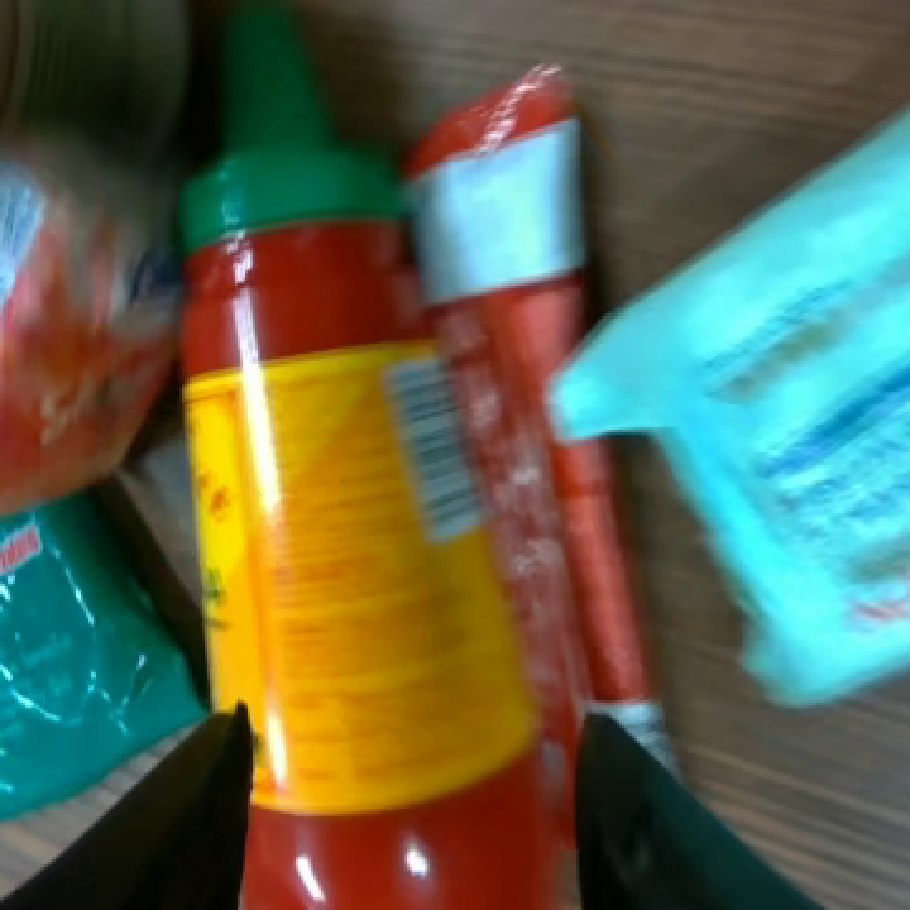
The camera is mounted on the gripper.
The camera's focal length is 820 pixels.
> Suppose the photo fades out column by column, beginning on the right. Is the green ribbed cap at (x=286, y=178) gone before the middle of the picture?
no
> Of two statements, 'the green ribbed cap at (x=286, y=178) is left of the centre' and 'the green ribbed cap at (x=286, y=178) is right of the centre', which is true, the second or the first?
the first
